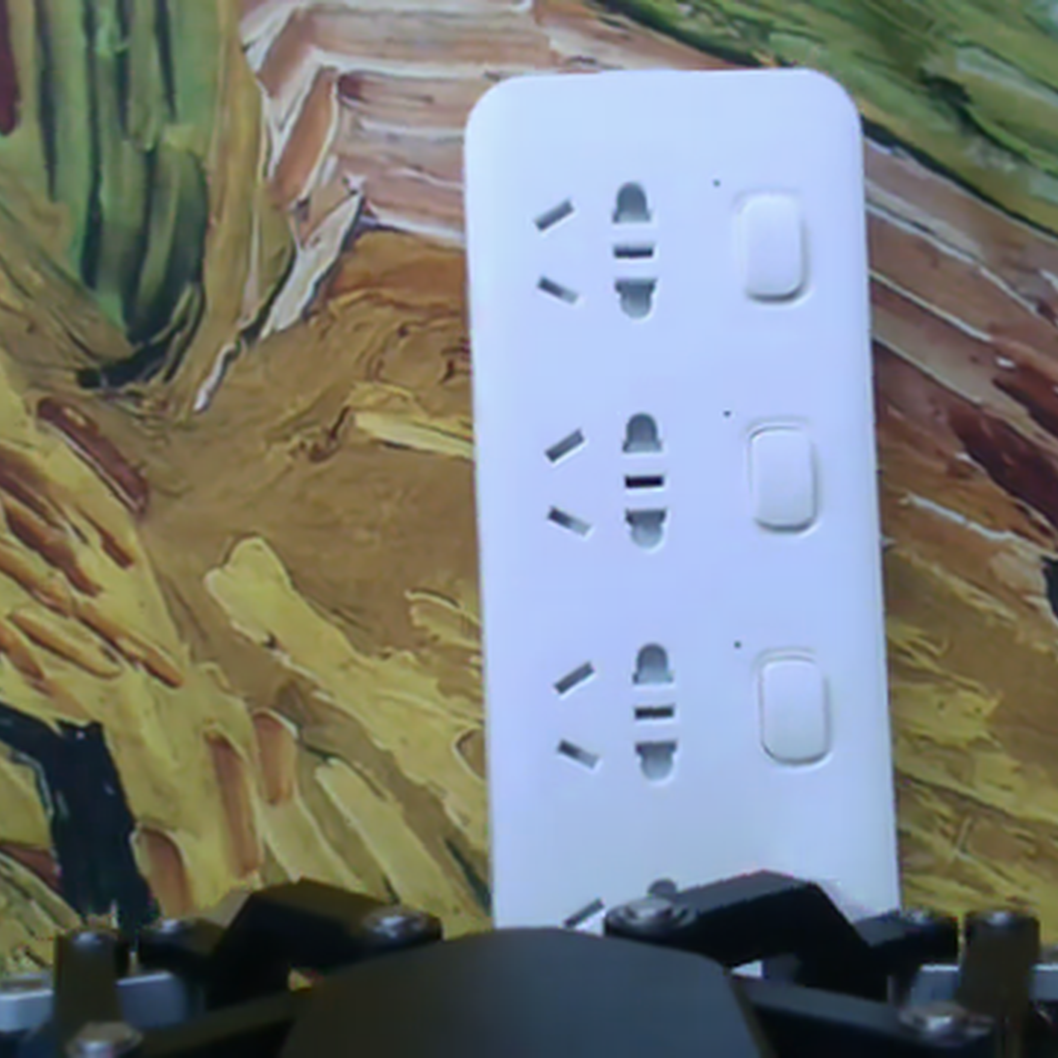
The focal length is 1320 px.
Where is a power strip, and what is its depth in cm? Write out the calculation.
Position in the image: (662, 195)
Opposite edges: (479, 505), (872, 487)
Span in the image = √((872 − 479)² + (505 − 487)²) = 393 px
True span ≈ 7.1 cm
Depth = focal length × true span ÷ span in the image = 1320 × 7.1 ÷ 393 = 23.8 cm
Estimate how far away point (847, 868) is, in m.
0.24
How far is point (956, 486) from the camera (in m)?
0.27
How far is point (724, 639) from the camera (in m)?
0.24
